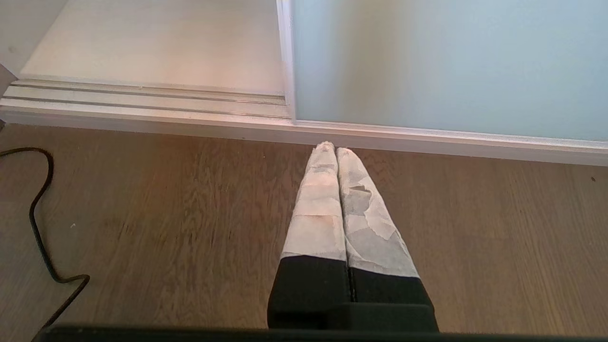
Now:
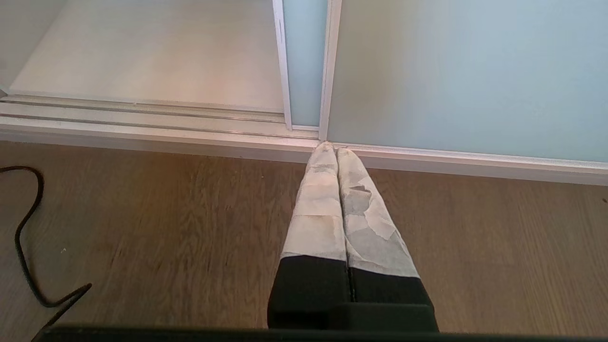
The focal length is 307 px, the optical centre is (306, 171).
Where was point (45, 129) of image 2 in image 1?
[55, 111]
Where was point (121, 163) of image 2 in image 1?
[127, 144]
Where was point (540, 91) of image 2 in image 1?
[526, 66]
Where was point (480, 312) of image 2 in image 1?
[473, 283]
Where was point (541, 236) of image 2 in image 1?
[532, 212]
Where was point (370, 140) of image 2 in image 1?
[367, 119]
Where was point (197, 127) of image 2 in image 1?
[201, 108]
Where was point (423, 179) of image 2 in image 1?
[419, 159]
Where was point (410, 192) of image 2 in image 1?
[406, 171]
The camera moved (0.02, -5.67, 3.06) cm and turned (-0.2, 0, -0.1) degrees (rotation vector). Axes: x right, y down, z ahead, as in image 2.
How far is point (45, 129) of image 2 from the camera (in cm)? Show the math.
Same point in image 1: (55, 111)
Lens distortion: small
With the camera's turn undone = (55, 111) rotated by (0.2, 0, 0.1) degrees = (55, 109)
Shift in y = 109 - 129 = -20 px
Pixels from centre = 109 - 171 = -62 px
Depth = (focal length * move down - pixels from centre * move ahead) / shift = (307 * (-5.67) - (-62) * 3.06) / (-20) = (-1740.69 - (-189.72)) / (-20) = -1550.97 / (-20) = 77.5 cm
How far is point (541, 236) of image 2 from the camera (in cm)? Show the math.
Same point in image 1: (532, 212)
Lens distortion: small
With the camera's turn undone = (532, 212) rotated by (0.2, 0, 0.1) degrees = (532, 211)
Shift in y = 211 - 236 = -25 px
Pixels from centre = 211 - 171 = 40 px
Depth = (focal length * move down - pixels from centre * move ahead) / shift = (307 * (-5.67) - 40 * 3.06) / (-25) = (-1740.69 - 122.4) / (-25) = -1863.09 / (-25) = 74.5 cm
